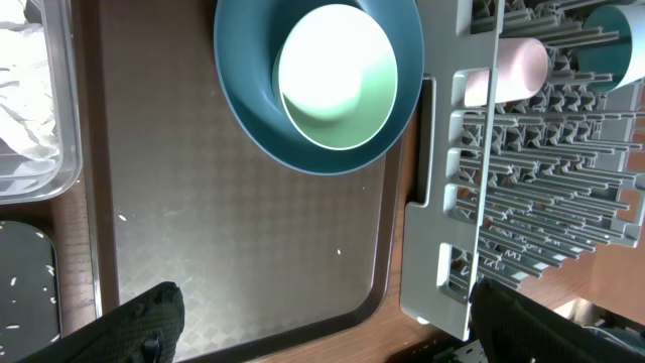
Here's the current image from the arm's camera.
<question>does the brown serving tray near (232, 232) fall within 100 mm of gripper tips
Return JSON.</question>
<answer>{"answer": false}</answer>
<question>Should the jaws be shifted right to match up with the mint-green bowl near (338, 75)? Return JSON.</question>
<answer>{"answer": true}</answer>
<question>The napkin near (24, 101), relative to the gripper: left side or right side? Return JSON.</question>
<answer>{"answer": "left"}</answer>
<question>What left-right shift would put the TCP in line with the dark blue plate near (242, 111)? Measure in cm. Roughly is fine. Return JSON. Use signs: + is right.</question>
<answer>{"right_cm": -7}</answer>
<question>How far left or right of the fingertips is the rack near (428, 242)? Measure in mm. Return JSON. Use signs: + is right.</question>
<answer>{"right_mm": 125}</answer>
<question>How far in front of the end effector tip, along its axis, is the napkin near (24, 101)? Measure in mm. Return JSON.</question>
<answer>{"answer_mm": 126}</answer>
